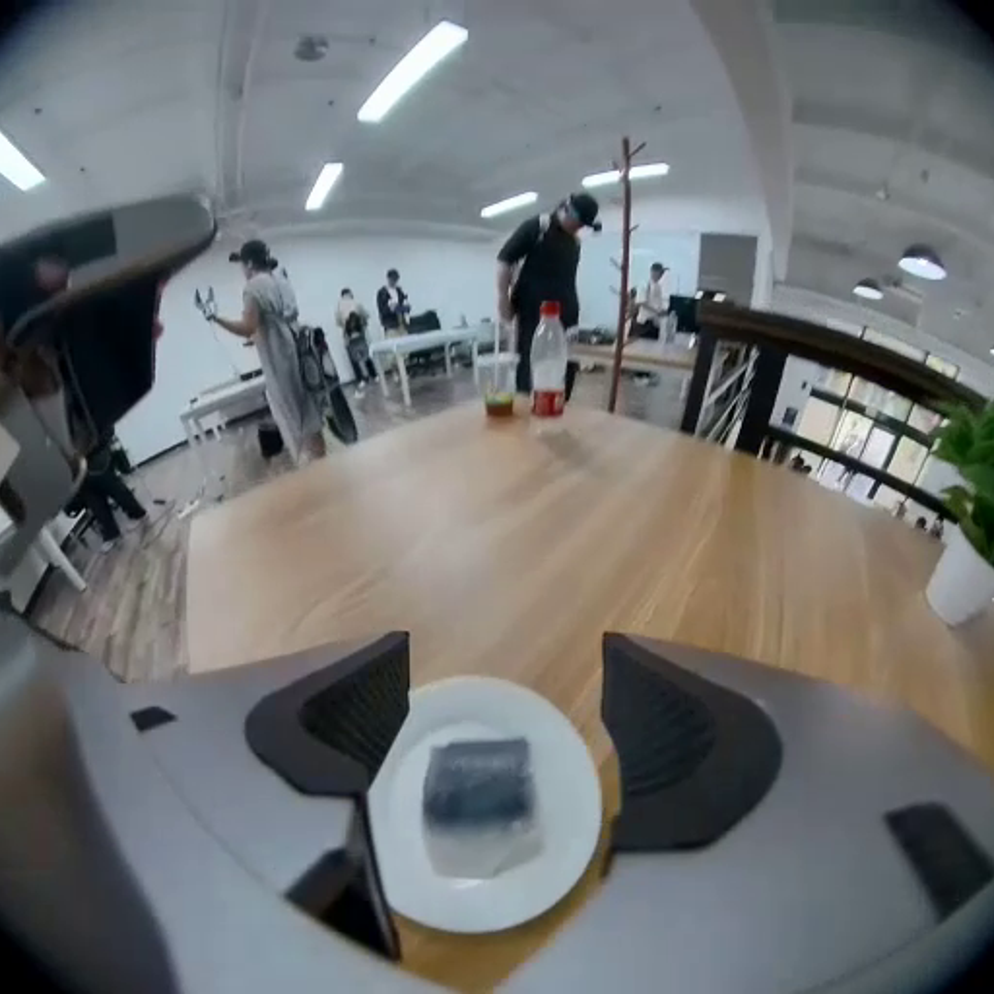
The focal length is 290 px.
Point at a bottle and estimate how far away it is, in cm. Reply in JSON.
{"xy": [552, 340], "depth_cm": 45.8}
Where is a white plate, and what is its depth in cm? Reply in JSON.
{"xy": [451, 709], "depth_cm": 17.0}
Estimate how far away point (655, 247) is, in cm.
372.0
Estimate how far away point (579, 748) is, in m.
0.14
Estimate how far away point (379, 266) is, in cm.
464.2
